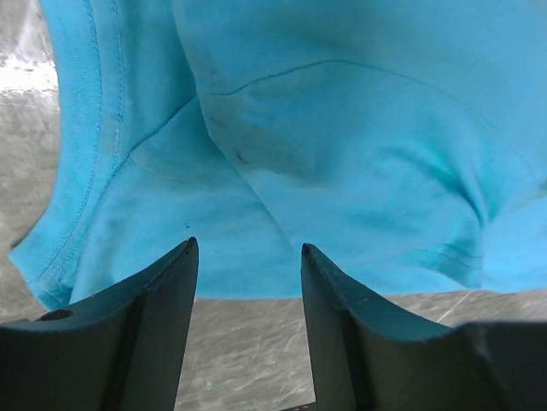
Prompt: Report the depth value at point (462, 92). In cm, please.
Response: About 16cm from the camera.

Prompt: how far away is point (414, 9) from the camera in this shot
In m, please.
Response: Approximately 0.13m.

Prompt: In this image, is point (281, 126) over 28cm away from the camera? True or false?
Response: false

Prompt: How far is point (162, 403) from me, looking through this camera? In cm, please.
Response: Its depth is about 10cm.

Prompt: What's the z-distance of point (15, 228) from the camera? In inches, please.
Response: Its depth is about 6in.

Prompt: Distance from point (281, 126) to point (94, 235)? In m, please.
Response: It's about 0.10m.

